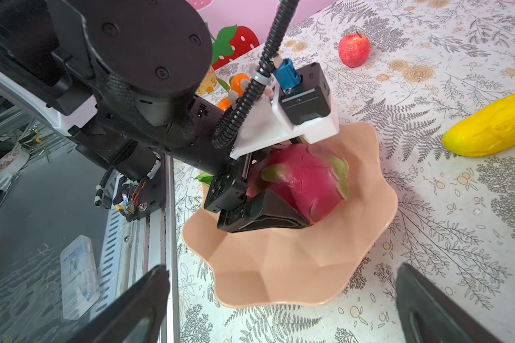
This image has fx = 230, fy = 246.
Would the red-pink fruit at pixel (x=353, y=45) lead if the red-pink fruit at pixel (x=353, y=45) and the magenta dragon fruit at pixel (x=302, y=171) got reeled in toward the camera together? no
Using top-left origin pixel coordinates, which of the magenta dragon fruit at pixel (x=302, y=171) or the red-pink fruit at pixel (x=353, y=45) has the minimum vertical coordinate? the red-pink fruit
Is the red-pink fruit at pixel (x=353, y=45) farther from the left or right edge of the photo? left
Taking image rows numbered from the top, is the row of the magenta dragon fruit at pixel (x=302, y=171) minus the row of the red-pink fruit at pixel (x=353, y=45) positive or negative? positive
